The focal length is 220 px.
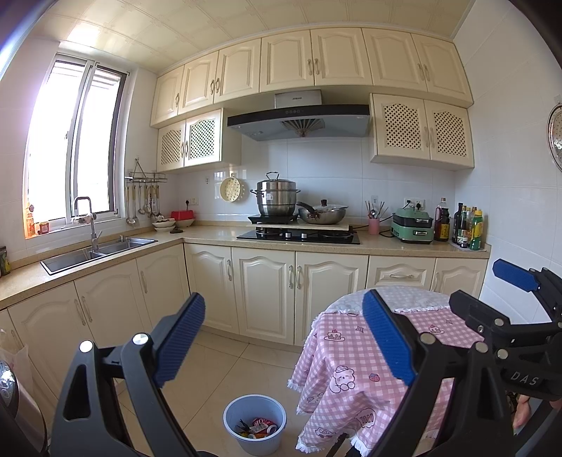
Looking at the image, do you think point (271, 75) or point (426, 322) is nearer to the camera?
point (426, 322)

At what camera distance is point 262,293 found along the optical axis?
1309 millimetres

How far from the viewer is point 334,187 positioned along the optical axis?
1.60 metres

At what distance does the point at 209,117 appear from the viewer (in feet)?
4.85

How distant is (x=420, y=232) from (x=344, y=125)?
0.83m

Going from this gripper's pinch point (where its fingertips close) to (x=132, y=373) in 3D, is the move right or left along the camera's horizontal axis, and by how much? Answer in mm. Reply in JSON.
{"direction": "left", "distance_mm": 57}

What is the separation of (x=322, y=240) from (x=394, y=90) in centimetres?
108.7

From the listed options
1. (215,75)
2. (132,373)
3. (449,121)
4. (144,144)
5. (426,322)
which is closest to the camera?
(132,373)

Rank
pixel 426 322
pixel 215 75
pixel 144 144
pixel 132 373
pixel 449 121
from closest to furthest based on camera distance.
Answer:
pixel 132 373 < pixel 426 322 < pixel 449 121 < pixel 215 75 < pixel 144 144

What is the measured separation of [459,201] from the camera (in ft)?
4.07

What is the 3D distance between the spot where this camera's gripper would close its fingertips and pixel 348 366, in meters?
0.39

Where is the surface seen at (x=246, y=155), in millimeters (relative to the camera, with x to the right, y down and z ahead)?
(-322, -691, 1774)

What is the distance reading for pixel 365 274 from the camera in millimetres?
1102

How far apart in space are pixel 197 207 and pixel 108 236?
3.090ft

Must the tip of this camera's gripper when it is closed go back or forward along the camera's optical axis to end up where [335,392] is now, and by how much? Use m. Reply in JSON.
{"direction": "forward", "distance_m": 0.246}

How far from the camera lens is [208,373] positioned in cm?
110.2

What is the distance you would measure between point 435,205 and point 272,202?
127.1 centimetres

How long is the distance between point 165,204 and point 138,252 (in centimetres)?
99.3

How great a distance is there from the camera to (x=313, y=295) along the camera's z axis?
3.970 feet

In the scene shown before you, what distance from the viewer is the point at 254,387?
1.02 meters

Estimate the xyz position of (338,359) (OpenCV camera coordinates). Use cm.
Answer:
(12.4, 28.0, 41.8)

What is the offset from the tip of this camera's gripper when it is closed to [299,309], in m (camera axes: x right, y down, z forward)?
(0.097, 0.413, 1.125)

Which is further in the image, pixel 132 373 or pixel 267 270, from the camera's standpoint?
pixel 267 270

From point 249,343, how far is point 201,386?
53.0 centimetres

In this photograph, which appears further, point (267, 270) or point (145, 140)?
point (145, 140)

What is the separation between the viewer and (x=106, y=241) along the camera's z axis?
1230 mm

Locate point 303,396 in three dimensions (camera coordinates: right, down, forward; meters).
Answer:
(0.062, 0.486, 0.522)
